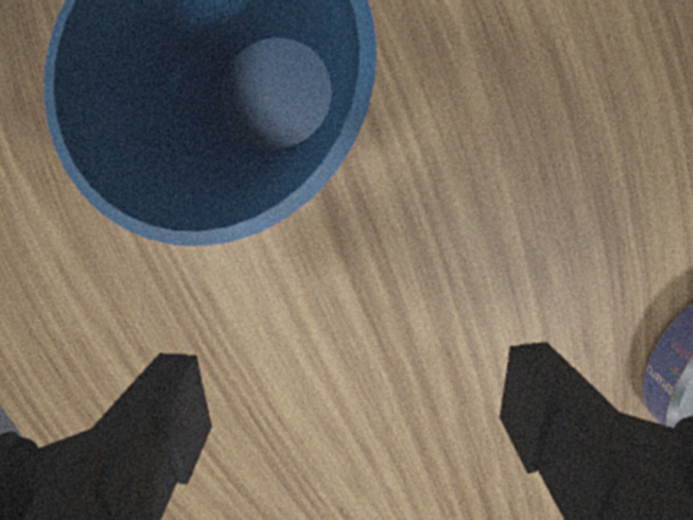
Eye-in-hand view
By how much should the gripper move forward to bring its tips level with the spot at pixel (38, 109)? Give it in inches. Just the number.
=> 3.6
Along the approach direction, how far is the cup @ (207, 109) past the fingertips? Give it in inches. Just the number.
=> 2.8
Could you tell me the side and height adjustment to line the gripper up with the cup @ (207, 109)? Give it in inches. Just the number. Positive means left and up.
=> [2.0, 2.6]
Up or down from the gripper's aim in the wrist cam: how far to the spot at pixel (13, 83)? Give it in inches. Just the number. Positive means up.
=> 3.8
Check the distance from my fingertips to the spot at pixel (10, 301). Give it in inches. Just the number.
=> 8.5
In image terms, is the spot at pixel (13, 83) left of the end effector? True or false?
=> true
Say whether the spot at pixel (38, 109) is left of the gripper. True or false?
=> true
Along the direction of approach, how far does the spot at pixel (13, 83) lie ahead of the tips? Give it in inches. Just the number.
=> 3.6
